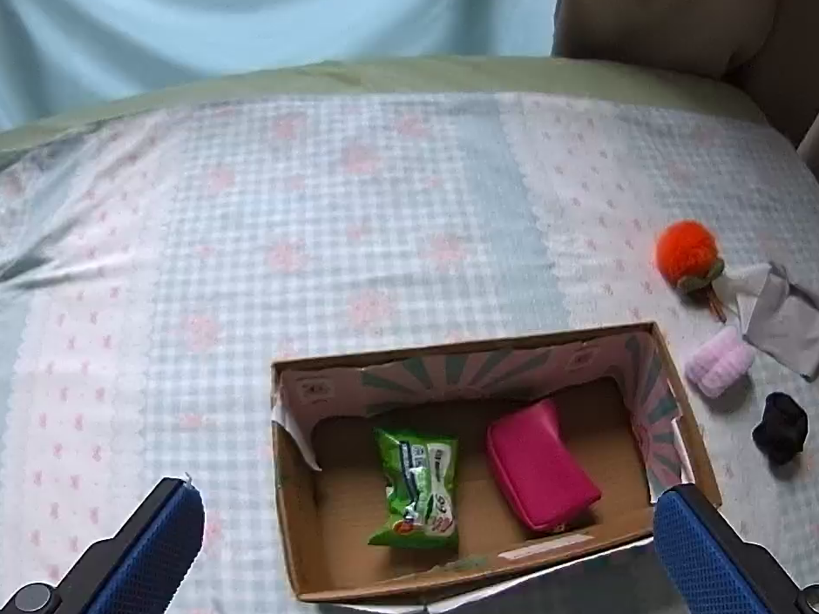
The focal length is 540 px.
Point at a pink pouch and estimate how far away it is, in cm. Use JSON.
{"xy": [538, 470], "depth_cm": 41.6}
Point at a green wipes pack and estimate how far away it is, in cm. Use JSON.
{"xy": [418, 491], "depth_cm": 39.6}
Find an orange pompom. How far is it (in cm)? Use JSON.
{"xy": [687, 253], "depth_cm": 53.5}
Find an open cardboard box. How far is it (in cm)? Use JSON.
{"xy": [307, 548], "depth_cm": 35.4}
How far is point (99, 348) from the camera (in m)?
0.484
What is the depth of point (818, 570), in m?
0.407
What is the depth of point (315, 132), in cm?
64.3
